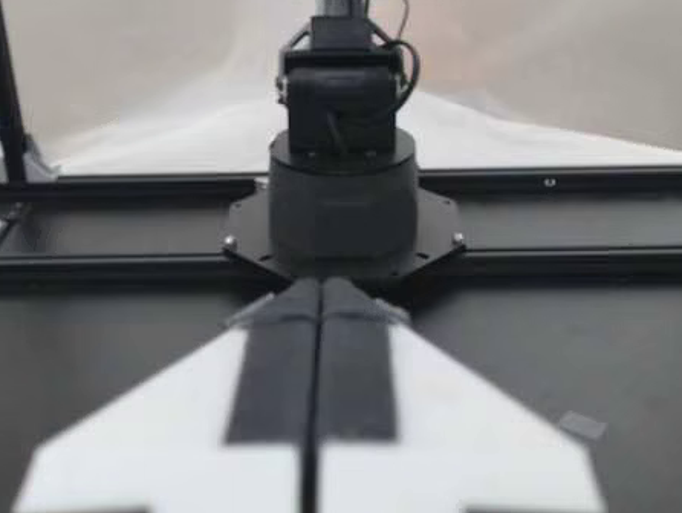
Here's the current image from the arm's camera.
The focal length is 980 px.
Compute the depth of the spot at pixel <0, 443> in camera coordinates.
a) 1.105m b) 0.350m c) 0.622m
c

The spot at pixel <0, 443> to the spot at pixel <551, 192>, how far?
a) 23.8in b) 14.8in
a

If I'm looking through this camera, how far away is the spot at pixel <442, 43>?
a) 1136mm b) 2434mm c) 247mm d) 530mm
a

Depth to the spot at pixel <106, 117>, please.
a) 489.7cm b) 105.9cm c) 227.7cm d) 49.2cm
b

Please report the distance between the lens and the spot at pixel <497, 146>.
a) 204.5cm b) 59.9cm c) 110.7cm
c

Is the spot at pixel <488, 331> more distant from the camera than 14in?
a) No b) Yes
b

